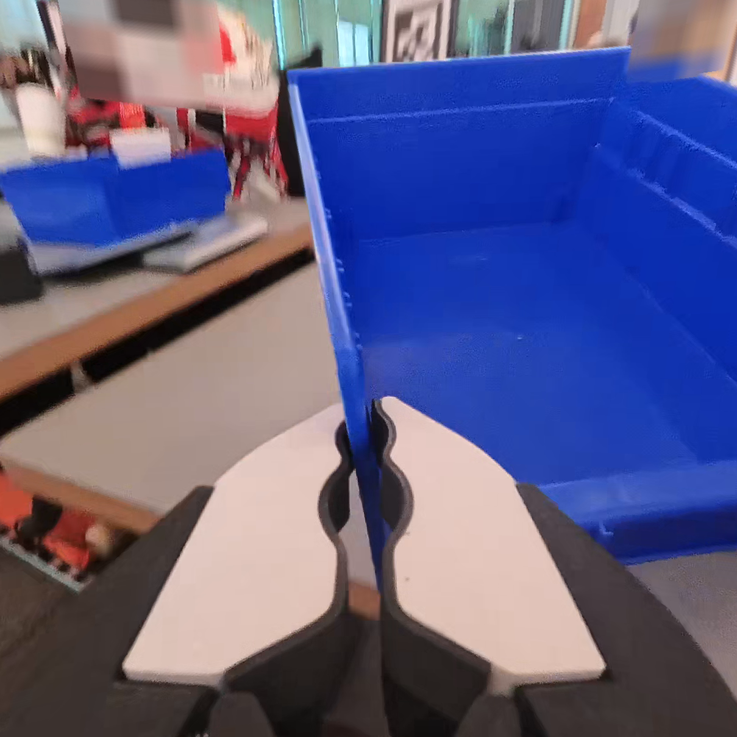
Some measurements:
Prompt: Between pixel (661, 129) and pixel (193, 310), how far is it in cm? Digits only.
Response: 53.1

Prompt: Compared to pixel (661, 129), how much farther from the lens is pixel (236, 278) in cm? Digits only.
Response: 39.7

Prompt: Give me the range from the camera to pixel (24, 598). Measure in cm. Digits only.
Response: 111.1

